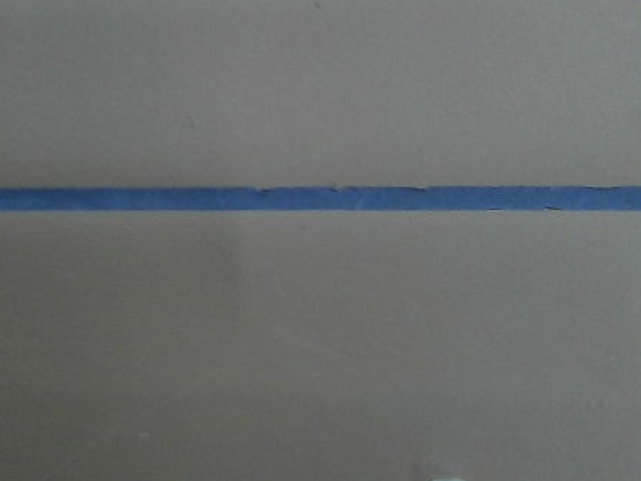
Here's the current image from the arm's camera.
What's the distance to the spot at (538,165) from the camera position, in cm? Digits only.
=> 27.6
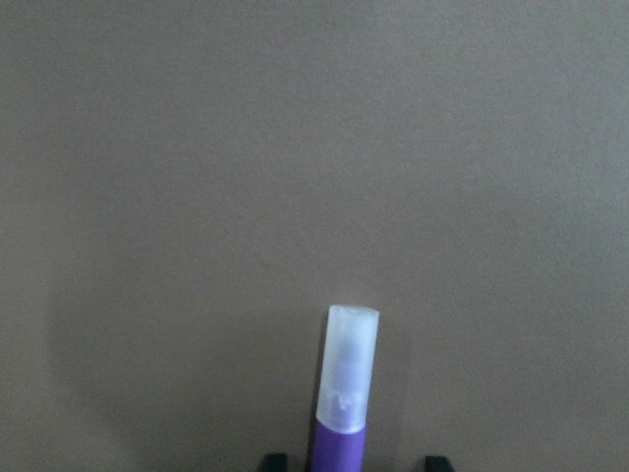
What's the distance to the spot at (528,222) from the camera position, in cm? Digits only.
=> 14.9
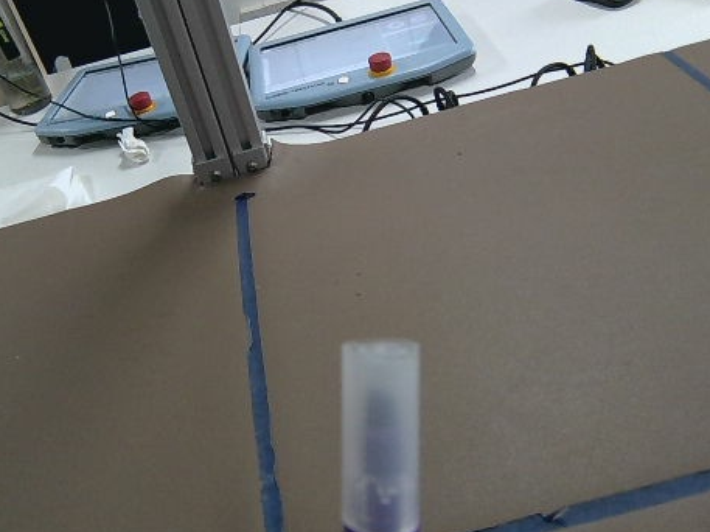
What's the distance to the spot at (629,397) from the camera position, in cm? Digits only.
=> 38.6
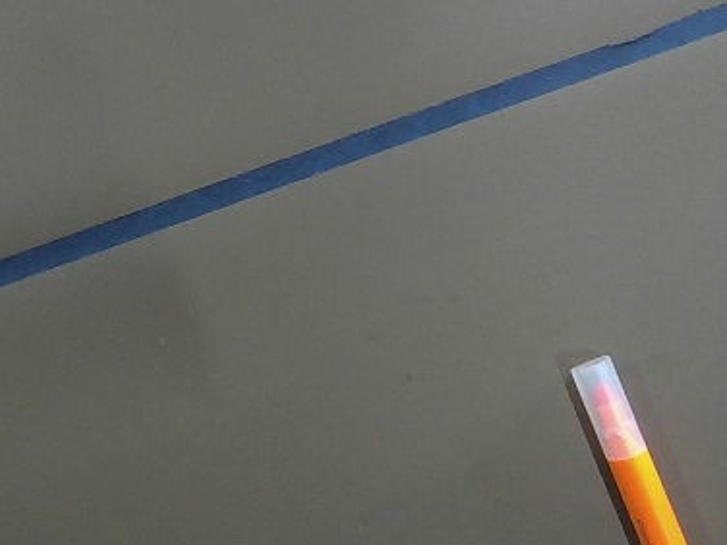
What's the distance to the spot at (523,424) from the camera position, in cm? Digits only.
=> 34.3
